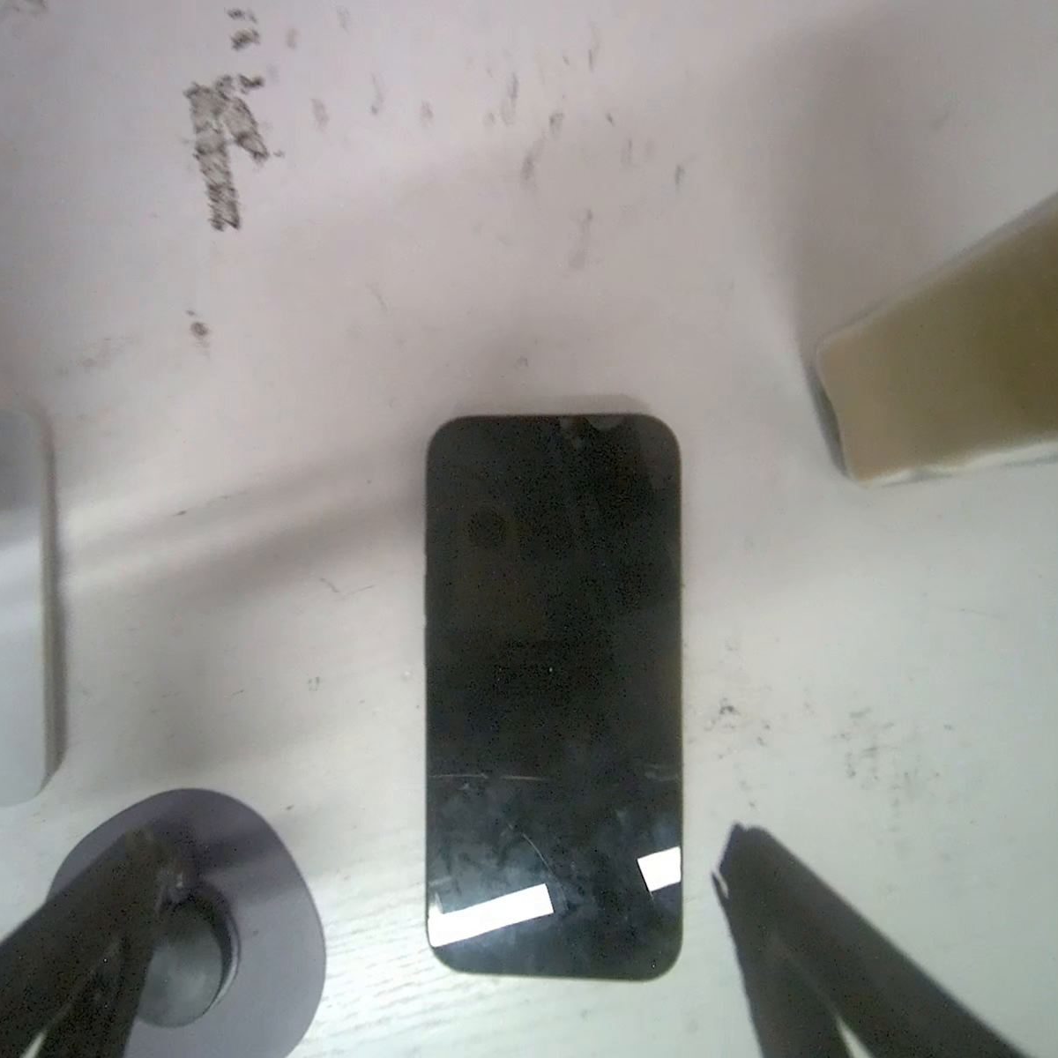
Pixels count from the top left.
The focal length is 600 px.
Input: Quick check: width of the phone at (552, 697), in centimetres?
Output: 7.1 cm
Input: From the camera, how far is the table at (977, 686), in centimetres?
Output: 16.8 cm
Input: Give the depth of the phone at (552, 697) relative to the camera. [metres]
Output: 0.168 m
